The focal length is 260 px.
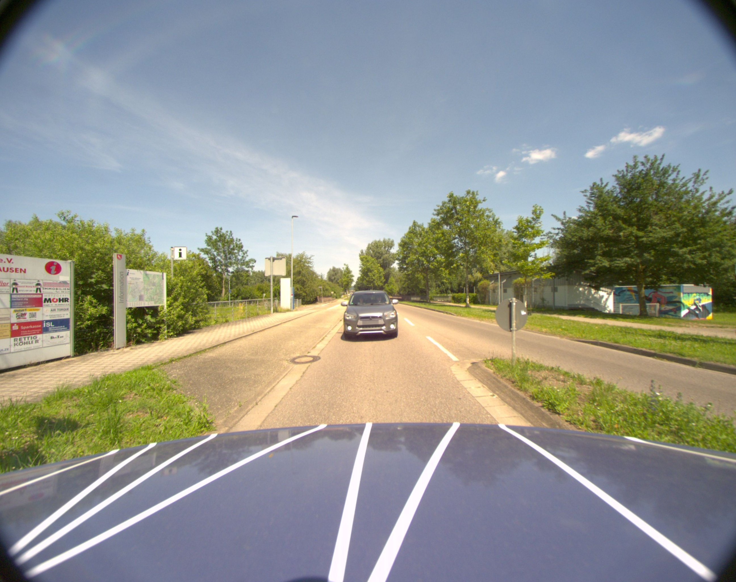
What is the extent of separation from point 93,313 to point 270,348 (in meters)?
4.29

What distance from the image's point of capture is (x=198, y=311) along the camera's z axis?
10667mm

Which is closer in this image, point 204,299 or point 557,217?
point 204,299

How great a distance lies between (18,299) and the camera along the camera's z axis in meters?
4.79

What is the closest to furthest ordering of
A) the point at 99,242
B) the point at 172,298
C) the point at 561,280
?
1. the point at 99,242
2. the point at 172,298
3. the point at 561,280

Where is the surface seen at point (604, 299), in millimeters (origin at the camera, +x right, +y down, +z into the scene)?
(22079, 499, 24304)

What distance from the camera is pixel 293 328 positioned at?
12097 millimetres

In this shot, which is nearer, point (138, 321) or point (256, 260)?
point (138, 321)

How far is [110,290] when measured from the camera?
634 centimetres

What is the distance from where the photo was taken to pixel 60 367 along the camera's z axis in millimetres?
5512

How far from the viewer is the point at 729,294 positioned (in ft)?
139

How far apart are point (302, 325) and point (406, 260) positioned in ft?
97.1

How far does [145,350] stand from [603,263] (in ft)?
82.3

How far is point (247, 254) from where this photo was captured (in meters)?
48.0

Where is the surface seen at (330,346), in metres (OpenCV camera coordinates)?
(-1.25, 1.67, 8.22)

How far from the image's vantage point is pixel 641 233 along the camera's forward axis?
16.7 meters

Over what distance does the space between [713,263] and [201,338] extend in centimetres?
2787

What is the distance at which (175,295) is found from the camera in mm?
8314

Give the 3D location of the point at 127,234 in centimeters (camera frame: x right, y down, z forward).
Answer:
(-754, -183, 804)

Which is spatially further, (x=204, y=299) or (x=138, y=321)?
(x=204, y=299)

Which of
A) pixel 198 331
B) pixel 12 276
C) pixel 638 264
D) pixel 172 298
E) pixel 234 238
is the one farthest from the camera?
pixel 234 238

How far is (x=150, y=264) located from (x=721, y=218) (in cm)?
3113

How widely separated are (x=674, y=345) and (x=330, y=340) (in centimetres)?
1071
